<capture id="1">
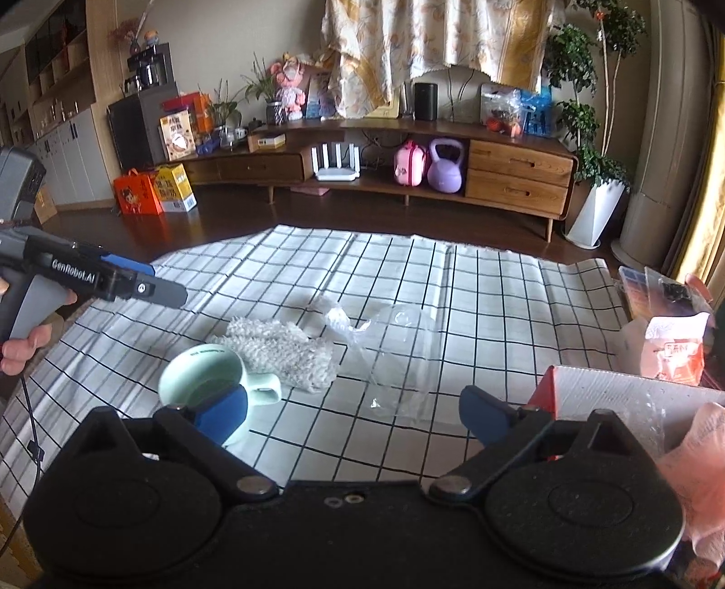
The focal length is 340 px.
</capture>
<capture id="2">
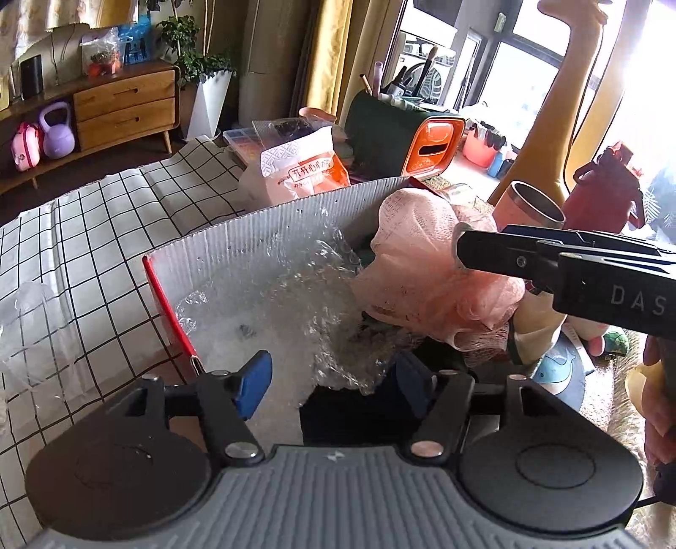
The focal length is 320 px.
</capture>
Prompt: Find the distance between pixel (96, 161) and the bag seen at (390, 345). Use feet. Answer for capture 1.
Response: 10.3

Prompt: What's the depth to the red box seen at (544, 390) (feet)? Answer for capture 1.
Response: 0.8

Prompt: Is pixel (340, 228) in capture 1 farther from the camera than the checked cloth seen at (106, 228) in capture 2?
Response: Yes

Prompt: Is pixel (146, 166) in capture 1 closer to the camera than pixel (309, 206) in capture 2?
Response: No

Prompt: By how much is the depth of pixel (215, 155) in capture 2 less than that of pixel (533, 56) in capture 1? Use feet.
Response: 2.1

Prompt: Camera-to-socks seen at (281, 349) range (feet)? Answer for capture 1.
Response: 1.2

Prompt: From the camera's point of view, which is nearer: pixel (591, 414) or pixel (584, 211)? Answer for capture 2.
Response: pixel (591, 414)

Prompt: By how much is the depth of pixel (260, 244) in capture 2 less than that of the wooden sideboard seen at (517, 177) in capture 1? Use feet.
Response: 3.5

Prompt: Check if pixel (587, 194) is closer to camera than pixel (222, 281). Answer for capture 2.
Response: No

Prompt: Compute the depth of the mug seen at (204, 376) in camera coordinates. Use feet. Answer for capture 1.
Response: 1.1

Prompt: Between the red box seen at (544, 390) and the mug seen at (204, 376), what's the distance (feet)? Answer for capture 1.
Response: 1.0

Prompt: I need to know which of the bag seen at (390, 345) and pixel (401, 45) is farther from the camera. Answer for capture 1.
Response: pixel (401, 45)

